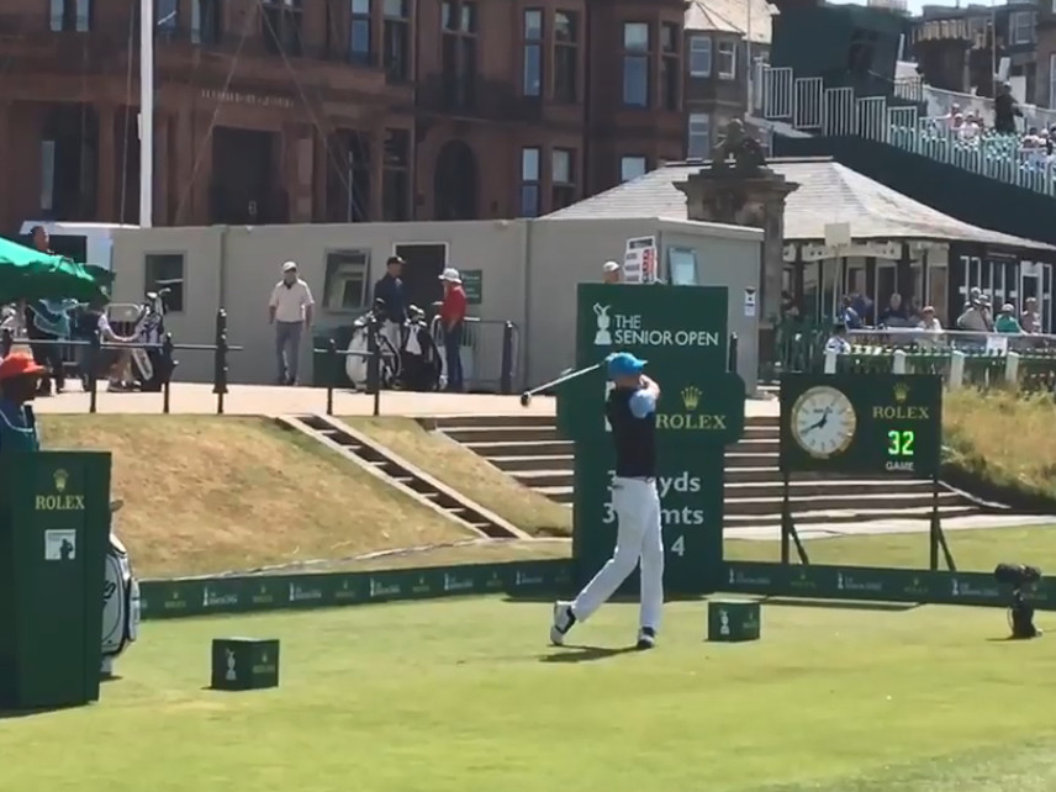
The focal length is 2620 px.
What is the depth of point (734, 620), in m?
16.73
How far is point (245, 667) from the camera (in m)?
13.87
